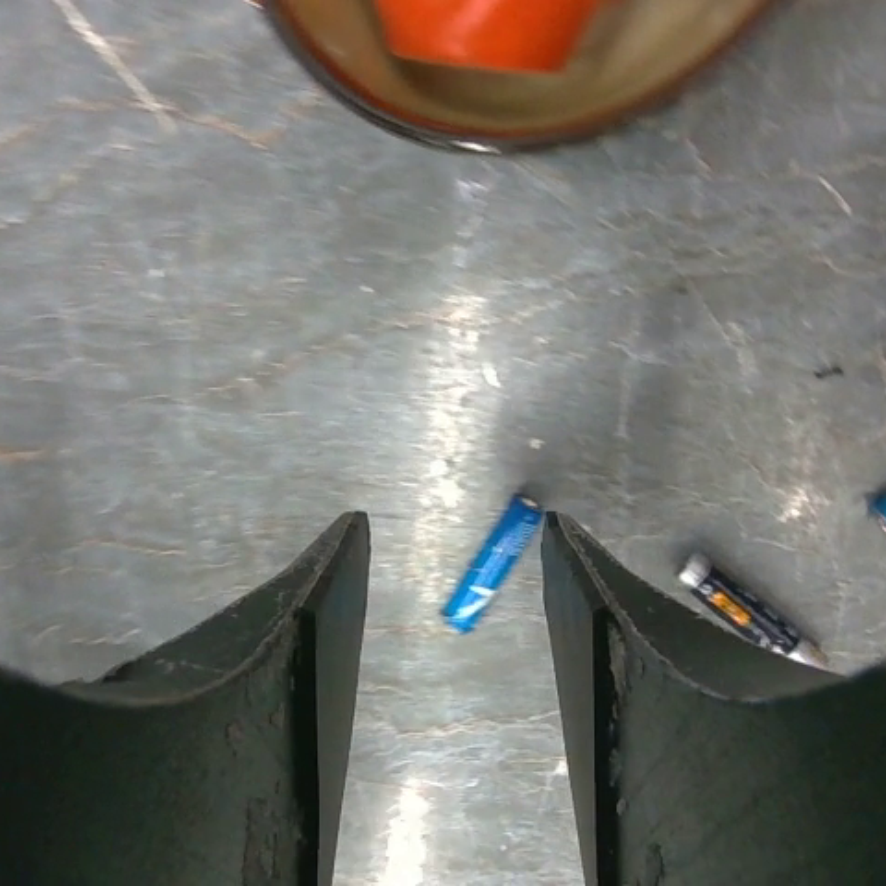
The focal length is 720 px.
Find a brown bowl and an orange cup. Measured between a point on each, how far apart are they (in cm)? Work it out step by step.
Brown bowl: pixel (641, 47), depth ≈ 14.1 cm
Orange cup: pixel (493, 35), depth ≈ 13.3 cm
Difference across the image ≈ 3.0 cm
Depth difference = 14.1 - 13.3 = 0.8 cm
Straight-line distance = √(difference across the image² + depth difference²) = √(3.0² + 0.8²) = 3.1 cm
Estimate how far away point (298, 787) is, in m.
0.087
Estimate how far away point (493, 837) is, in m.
0.220
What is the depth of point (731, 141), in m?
0.169
